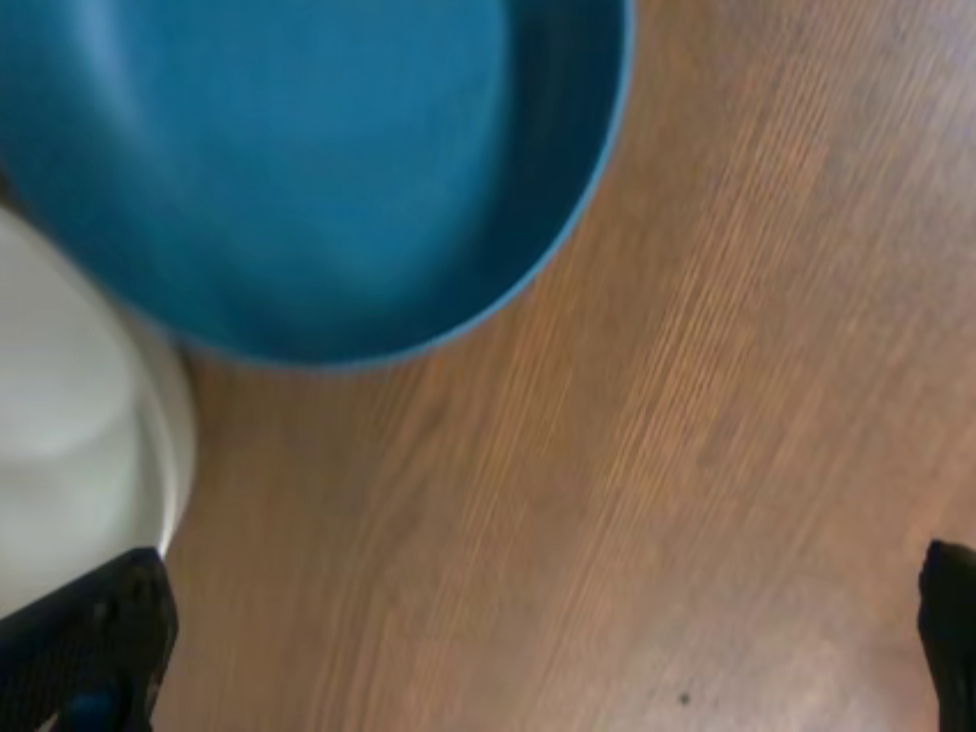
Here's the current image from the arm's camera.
### How far do I shift left or right to line up with the blue bowl at column 292, row 92, in cm? No need to be exact.
8 cm left

### wrist cam: the blue bowl at column 292, row 92 above or below the jaws' center line, how far
Use cm. No need to be exact.
4 cm up

### Question for the scene: gripper goes 14 cm ahead in its facing direction — is the blue bowl at column 292, row 92 still beyond it? Reply YES or NO.
YES

